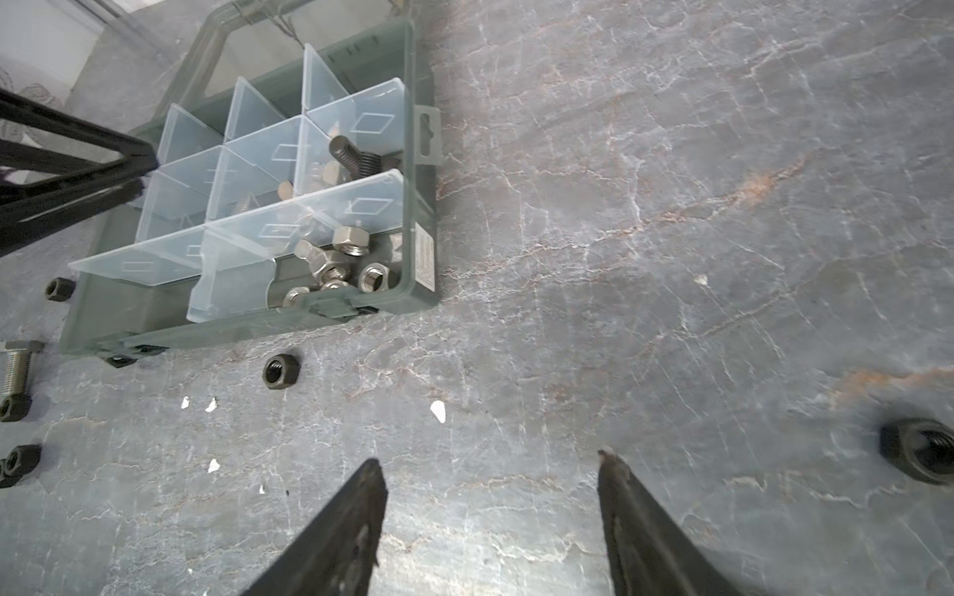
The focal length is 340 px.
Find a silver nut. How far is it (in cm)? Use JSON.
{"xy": [353, 241], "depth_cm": 22.9}
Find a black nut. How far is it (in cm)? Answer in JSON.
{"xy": [279, 373], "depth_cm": 24.0}
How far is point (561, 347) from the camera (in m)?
0.193
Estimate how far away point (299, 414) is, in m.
0.232
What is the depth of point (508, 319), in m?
0.206
